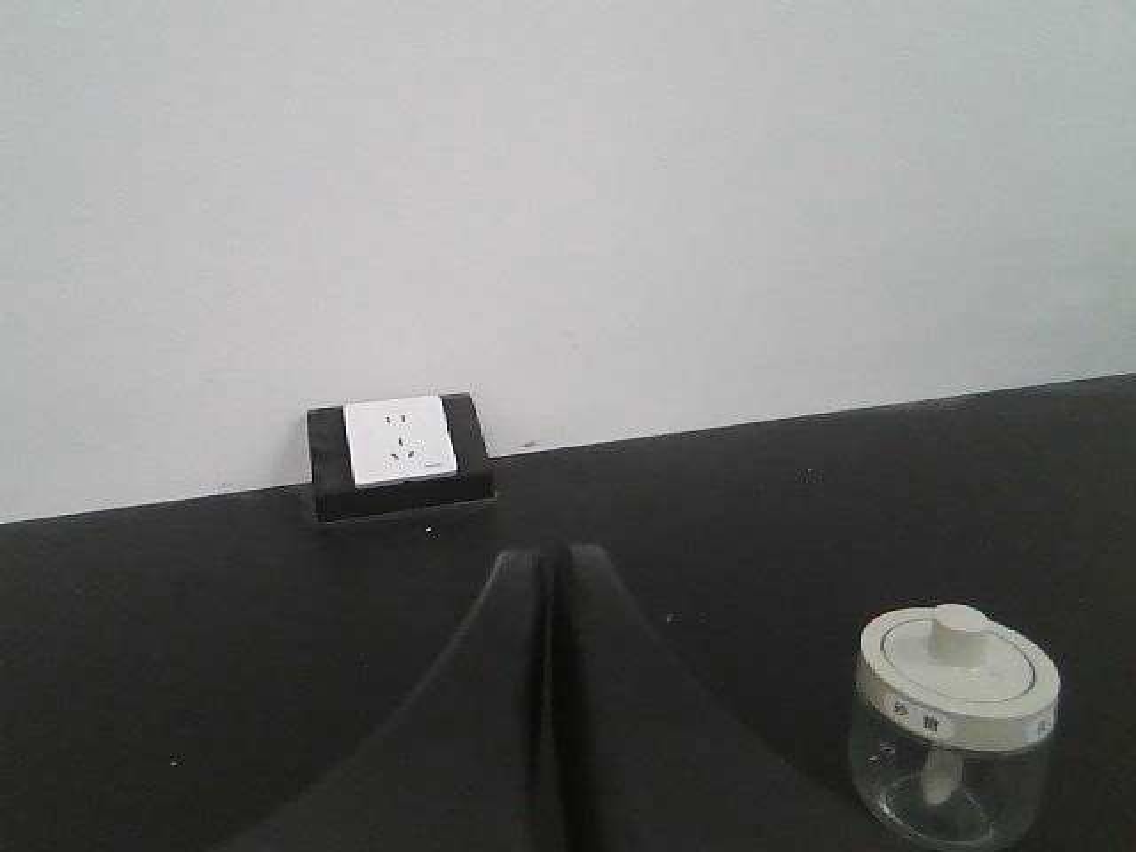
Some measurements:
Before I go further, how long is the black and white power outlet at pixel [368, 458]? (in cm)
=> 14.7 cm.
